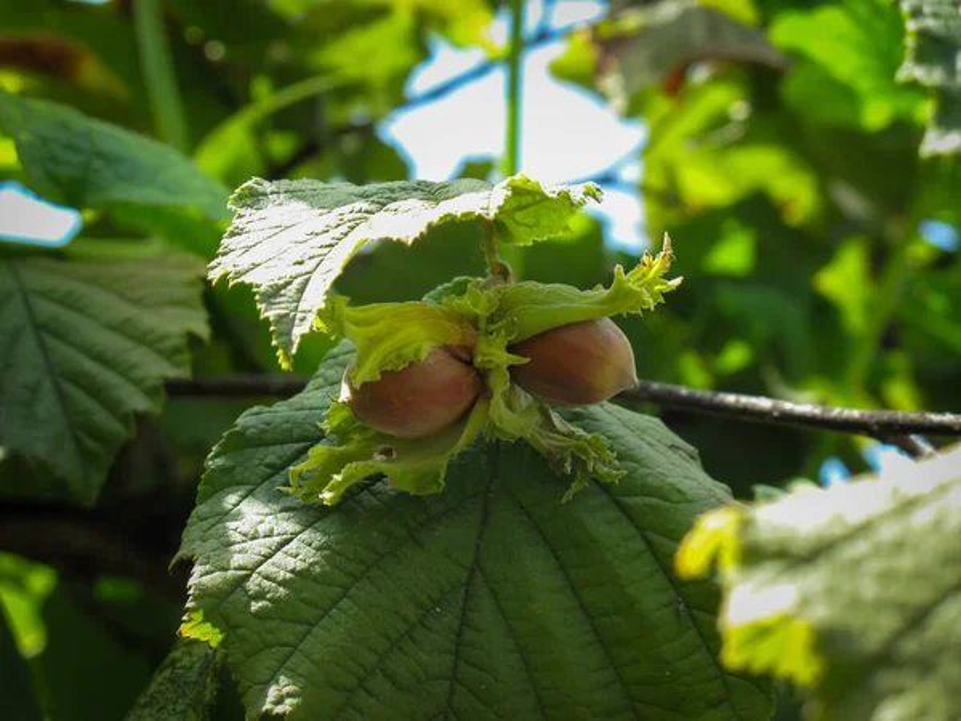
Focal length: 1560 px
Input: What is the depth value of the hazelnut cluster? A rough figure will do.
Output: Roughly 0.21 m from the viewpoint.
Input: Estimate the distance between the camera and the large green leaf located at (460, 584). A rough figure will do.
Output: Depth: 0.22 m.
